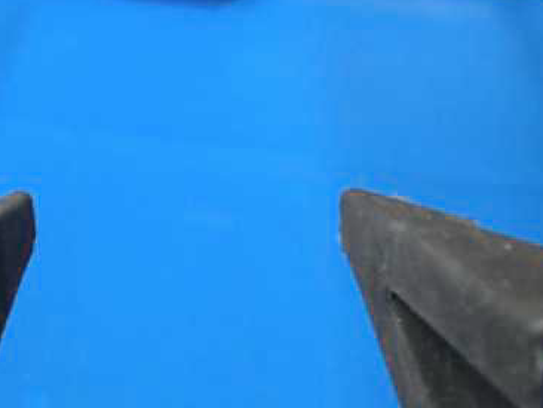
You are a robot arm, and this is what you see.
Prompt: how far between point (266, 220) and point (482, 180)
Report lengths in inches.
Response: About 5.8 in.

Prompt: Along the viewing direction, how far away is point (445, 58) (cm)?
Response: About 69.9 cm.

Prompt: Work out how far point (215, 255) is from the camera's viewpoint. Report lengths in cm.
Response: About 51.6 cm.

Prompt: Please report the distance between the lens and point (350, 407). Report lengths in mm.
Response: About 461 mm.

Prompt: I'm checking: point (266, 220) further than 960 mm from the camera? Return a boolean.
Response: False

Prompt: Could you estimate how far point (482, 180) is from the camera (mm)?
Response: About 604 mm.

